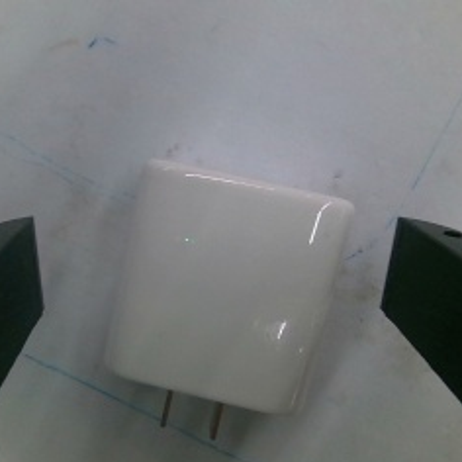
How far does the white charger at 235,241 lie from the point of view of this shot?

It's 3.6 in away.

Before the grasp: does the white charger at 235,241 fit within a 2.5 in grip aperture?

yes

